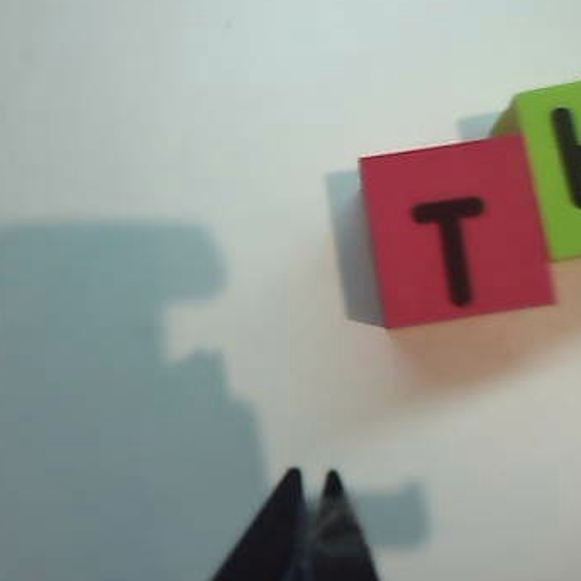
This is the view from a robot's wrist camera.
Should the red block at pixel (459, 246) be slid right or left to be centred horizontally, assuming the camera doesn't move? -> left
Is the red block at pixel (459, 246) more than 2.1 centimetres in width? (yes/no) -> yes
